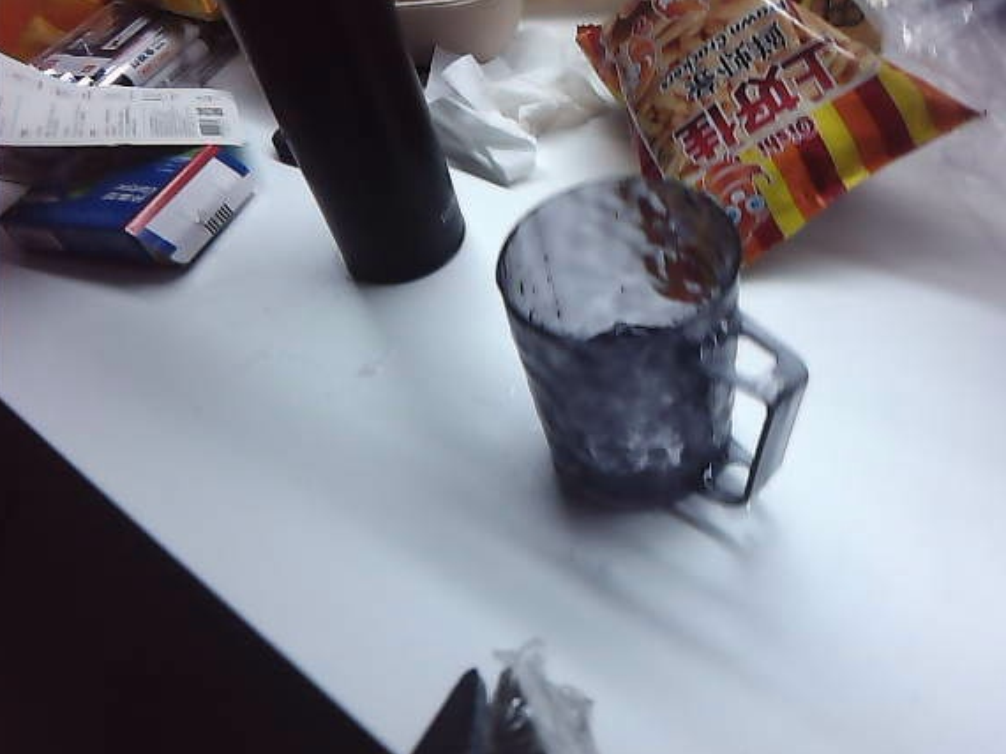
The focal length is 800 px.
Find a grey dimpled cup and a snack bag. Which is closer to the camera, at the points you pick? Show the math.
Grey dimpled cup: pixel (620, 271), depth ≈ 30.4 cm
Snack bag: pixel (758, 106), depth ≈ 36.2 cm
Depths: 30.4 < 36.2
Closer to the camera: grey dimpled cup
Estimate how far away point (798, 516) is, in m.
0.291
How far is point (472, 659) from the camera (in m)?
0.273
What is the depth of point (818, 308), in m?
0.354
